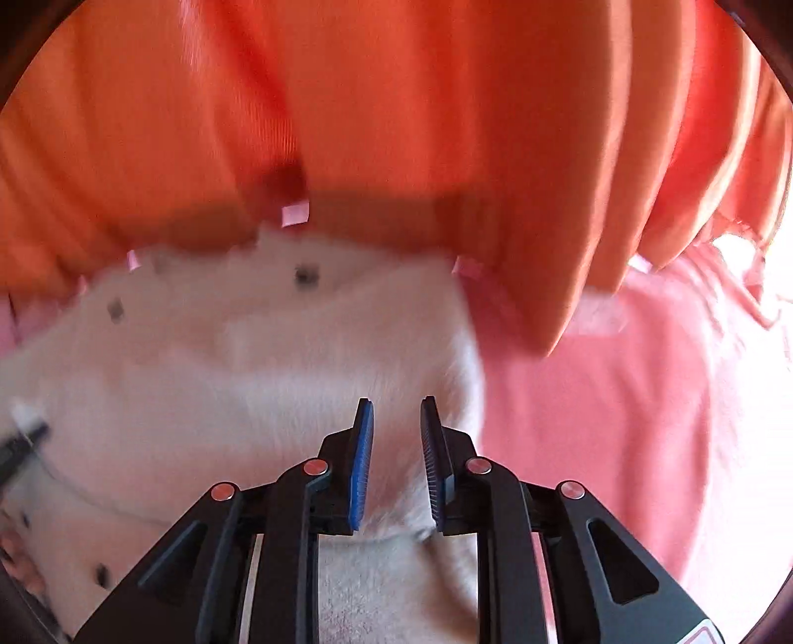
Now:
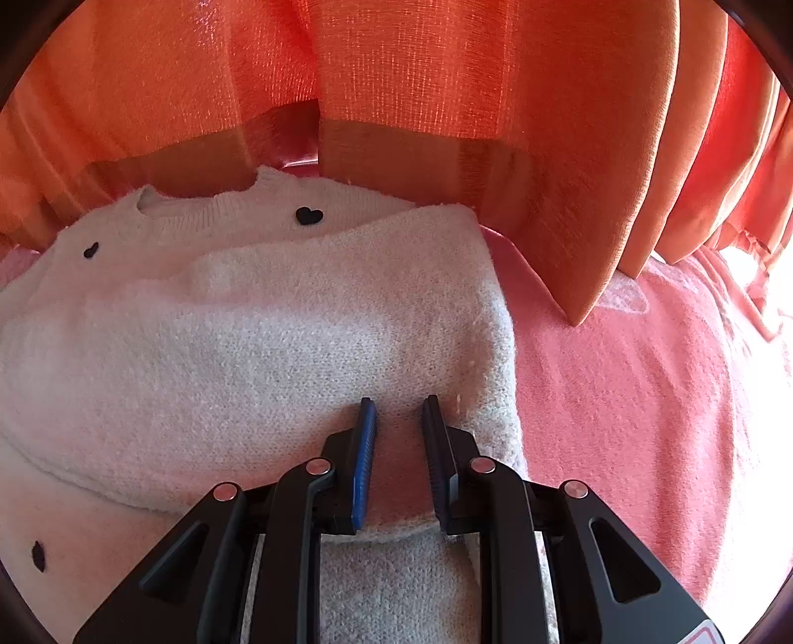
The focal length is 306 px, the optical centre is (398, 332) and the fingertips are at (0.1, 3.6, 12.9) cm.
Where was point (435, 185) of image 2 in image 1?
[414, 234]
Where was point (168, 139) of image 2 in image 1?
[172, 207]
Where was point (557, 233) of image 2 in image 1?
[524, 271]
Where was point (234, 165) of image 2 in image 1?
[235, 228]
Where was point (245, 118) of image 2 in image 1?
[239, 185]
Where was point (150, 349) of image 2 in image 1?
[192, 409]
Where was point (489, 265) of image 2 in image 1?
[463, 313]
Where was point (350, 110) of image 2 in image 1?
[331, 177]
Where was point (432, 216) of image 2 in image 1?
[412, 275]
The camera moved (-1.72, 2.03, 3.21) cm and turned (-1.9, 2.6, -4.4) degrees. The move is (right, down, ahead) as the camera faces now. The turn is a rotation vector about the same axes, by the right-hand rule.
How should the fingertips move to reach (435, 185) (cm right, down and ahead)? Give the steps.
Same point in image 1: (414, 234)
Lens distortion: too large to triangulate
Depth by eye ≈ 19.1 cm
Right of the camera ≈ 2.6 cm
Down from the camera ≈ -10.1 cm
Offset = (right, down, depth) - fingertips = (2.6, -10.1, 19.1) - (0.1, 3.6, 12.9) = (2.5, -13.7, 6.2) cm
Between the fingers? no
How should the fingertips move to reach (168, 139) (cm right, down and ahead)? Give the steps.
Same point in image 1: (172, 207)
Lens distortion: too large to triangulate
Depth by eye ≈ 15.3 cm
Right of the camera ≈ -18.2 cm
Down from the camera ≈ -15.3 cm
Offset = (right, down, depth) - fingertips = (-18.2, -15.3, 15.3) - (0.1, 3.6, 12.9) = (-18.3, -18.9, 2.4) cm
Between the fingers? no
